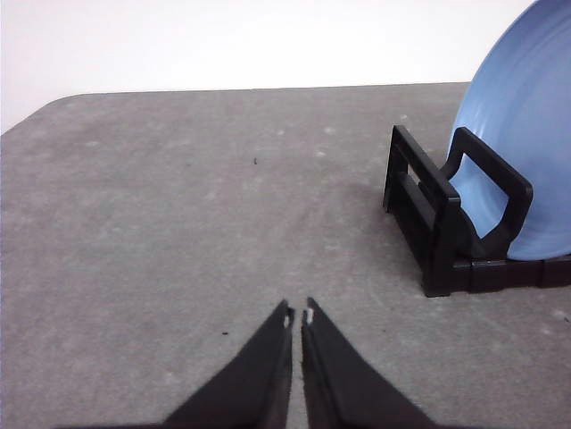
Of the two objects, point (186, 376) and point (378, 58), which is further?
point (378, 58)

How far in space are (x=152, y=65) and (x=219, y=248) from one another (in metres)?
0.485

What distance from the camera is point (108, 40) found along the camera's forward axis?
2.185ft

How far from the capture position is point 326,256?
1.053 ft

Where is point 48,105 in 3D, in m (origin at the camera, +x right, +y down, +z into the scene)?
(-0.403, -0.175, 0.661)

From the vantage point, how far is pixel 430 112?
22.97 inches

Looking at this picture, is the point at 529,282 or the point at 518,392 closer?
the point at 518,392

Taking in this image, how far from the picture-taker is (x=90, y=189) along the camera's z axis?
42.3cm

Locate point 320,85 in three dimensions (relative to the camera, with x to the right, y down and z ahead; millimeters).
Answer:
(41, -223, 707)

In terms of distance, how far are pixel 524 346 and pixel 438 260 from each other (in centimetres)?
6.9

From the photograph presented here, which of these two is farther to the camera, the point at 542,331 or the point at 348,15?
the point at 348,15

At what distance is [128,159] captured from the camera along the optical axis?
0.481m

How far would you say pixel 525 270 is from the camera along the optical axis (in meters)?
0.278

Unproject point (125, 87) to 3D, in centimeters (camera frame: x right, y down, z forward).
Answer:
(-29.6, -21.9, 70.4)

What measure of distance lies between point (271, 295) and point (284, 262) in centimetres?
3.7

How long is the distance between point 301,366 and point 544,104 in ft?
1.003

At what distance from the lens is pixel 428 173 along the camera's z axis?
26.8cm

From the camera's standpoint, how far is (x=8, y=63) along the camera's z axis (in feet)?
2.223

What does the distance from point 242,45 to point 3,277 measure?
0.505 metres

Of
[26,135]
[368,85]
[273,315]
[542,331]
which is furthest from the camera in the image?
[368,85]

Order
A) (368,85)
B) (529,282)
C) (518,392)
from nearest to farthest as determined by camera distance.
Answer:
(518,392) → (529,282) → (368,85)

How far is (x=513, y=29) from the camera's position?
33.7 cm

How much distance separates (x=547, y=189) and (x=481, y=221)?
0.048 metres
